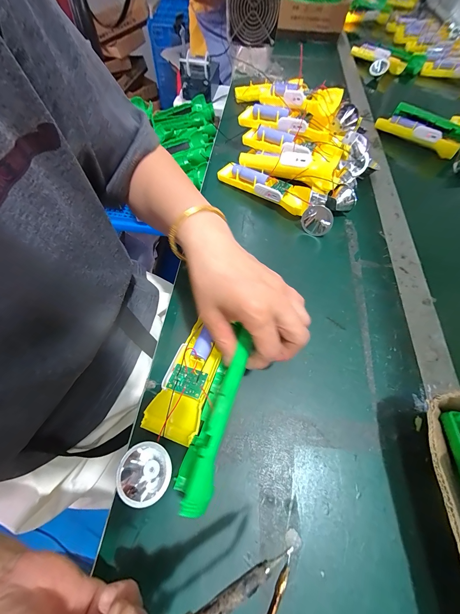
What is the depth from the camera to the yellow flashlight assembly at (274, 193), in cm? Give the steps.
Opposite edges: (228, 163), (332, 225)
Physical size across the line of sight ≈ 19.9 cm
Apparent size = √((332 - 228)² + (225 - 163)²) = 121 px
Focal length ≈ 240 px
Depth = focal length × physical size / apparent size = 240 × 19.9 / 121 = 39.5 cm
